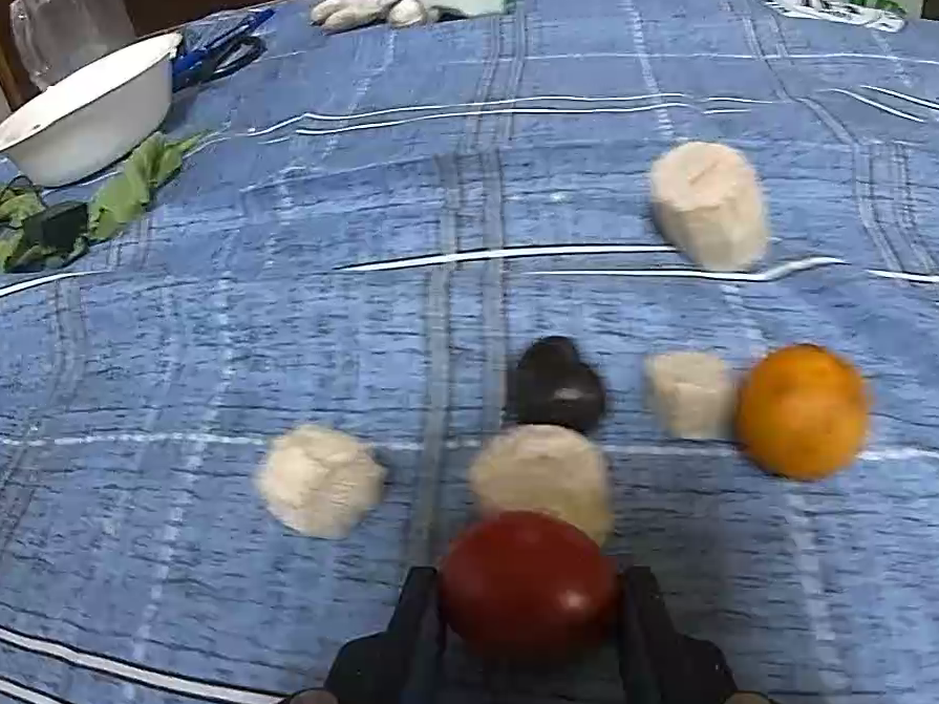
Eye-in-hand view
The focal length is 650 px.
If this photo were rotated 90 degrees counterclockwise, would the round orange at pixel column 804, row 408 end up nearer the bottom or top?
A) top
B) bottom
A
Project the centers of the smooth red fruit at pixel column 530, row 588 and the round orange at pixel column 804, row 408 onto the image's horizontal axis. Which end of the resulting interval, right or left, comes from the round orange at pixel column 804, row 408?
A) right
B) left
A
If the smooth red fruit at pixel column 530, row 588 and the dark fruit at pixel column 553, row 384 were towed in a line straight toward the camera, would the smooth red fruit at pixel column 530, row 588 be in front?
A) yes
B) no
A
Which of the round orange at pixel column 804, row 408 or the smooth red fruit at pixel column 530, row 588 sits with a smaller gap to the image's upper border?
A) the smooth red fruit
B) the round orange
B
